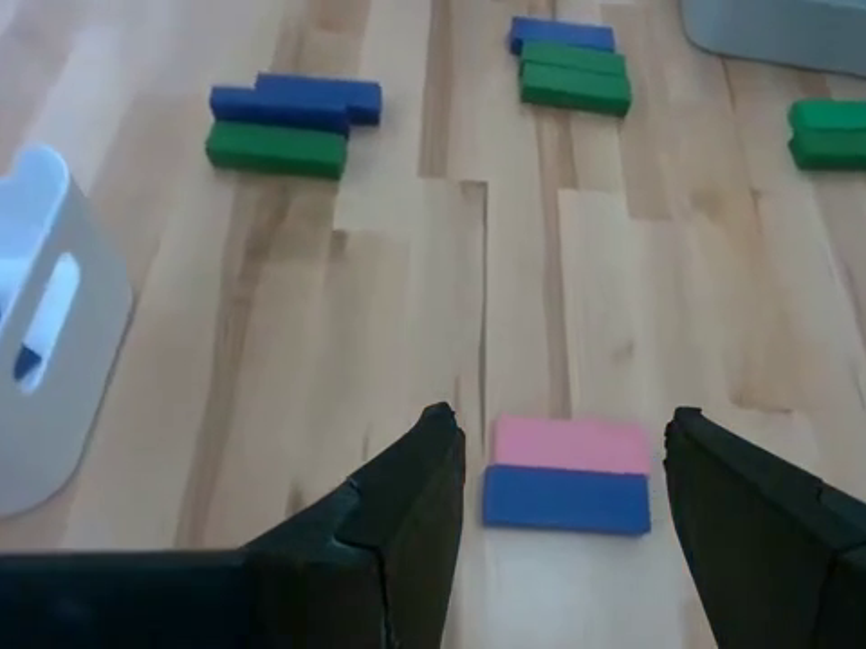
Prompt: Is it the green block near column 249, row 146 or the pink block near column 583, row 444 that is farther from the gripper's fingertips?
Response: the green block

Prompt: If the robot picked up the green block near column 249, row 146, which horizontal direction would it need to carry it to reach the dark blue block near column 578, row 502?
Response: right

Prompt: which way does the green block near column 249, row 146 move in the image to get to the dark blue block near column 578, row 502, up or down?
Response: down

